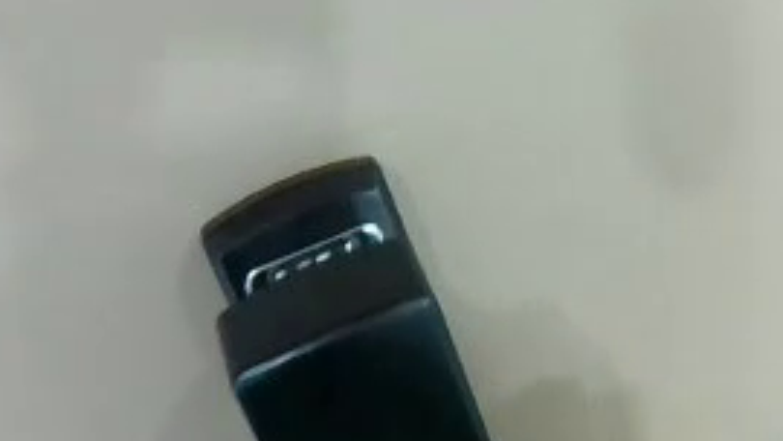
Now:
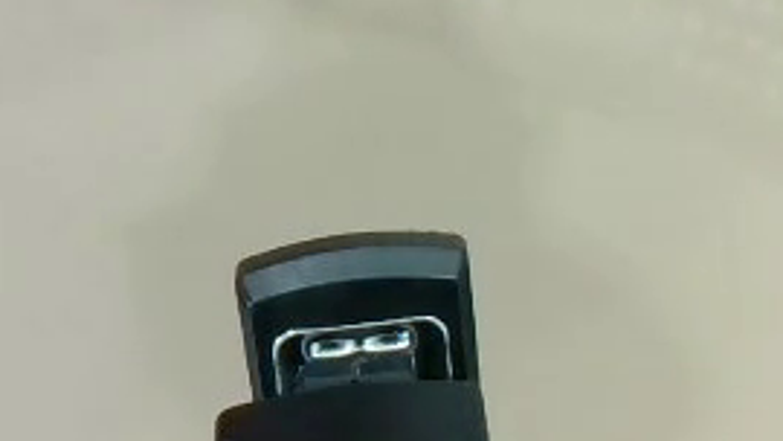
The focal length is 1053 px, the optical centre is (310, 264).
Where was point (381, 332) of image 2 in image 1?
moved
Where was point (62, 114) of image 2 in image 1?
[585, 185]
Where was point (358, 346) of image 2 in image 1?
moved
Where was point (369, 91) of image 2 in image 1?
out of view
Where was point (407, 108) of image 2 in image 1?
out of view
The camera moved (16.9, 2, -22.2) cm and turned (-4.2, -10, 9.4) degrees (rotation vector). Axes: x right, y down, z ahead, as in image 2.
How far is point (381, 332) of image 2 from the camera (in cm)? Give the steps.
In image 1: it moved, so can't triangulate
Depth by eye ≈ 13.7 cm
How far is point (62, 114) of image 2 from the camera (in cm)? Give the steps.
In image 1: (585, 185)
Lens distortion: small
Corrected for the turn = (585, 185) rotated by (4.2, 10, -9.4) degrees = (771, 36)
Parallax in x = 771 − 62 = 709 px
Pixels from centre = 771 − 310 = 461 px
Depth = (focal length × move right − pixels from centre × move ahead) / parallax = (1053 × 16.9 − 461 × (-22.2)) / 709 = (17795.7 − (-10234.2)) / 709 = 28029.9 / 709 = 39.5 cm
